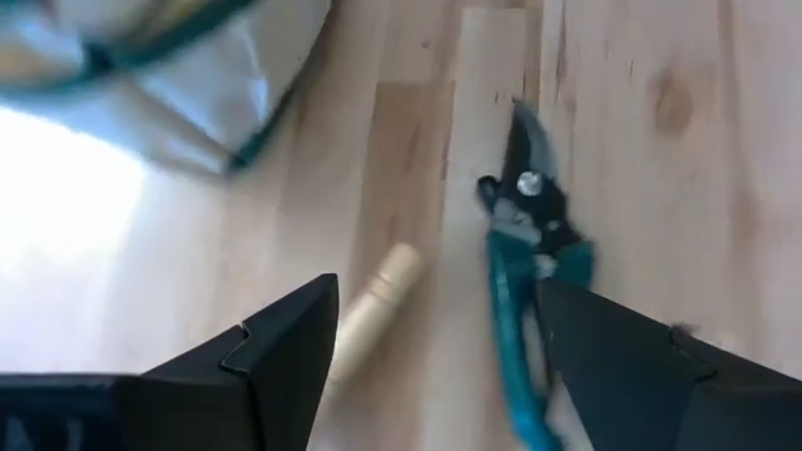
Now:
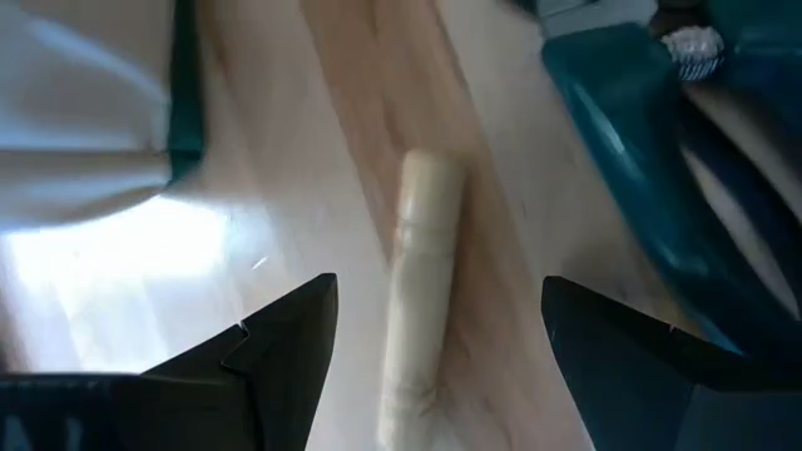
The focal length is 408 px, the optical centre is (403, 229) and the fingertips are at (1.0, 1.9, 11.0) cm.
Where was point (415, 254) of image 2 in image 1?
[380, 298]
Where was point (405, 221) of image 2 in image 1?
[382, 276]
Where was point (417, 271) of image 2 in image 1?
[377, 308]
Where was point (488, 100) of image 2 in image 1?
[451, 238]
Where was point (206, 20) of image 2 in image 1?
[301, 97]
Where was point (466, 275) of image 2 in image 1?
[400, 323]
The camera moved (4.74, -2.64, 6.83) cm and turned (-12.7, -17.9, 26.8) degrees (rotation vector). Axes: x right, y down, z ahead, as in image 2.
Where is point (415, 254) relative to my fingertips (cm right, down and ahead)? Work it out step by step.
In image 1: (380, 298)
Lens distortion: small
Without the rotation = (380, 298) rotated by (12.7, 17.9, -26.8) degrees = (519, 183)
Parallax in x = 519 - 415 = 104 px
Pixels from centre = 519 - 403 = 116 px
Depth = (focal length * move right - pixels from centre * move ahead) / parallax = (408 * 4.74 - 116 * 6.83) / 104 = (1933.92 - 792.28) / 104 = 1141.64 / 104 = 11.0 cm
Right of the camera = (x - centre x) * depth / focal length = (415 - 403) * 11.0 / 408 = 0.3 cm
Down from the camera = (y - centre y) * depth / focal length = (254 - 229) * 11.0 / 408 = 0.7 cm
Offset = (right, down, depth) - fingertips = (0.3, 0.7, 11.0) - (1.0, 1.9, 11.0) = (-0.7, -1.2, 0.0) cm
Would closing now pinch that exact spot? maybe
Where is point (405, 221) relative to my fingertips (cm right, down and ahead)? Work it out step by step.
In image 1: (382, 276)
Lens distortion: small
Without the rotation = (382, 276) rotated by (12.7, 17.9, -26.8) degrees = (511, 162)
Parallax in x = 511 - 405 = 106 px
Pixels from centre = 511 - 403 = 108 px
Depth = (focal length * move right - pixels from centre * move ahead) / parallax = (408 * 4.74 - 108 * 6.83) / 106 = (1933.92 - 737.64) / 106 = 1196.28 / 106 = 11.3 cm
Right of the camera = (x - centre x) * depth / focal length = (405 - 403) * 11.3 / 408 = 0.1 cm
Down from the camera = (y - centre y) * depth / focal length = (221 - 229) * 11.3 / 408 = -0.2 cm
Offset = (right, down, depth) - fingertips = (0.1, -0.2, 11.3) - (1.0, 1.9, 11.0) = (-0.9, -2.1, 0.3) cm
Would closing now pinch that exact spot? no
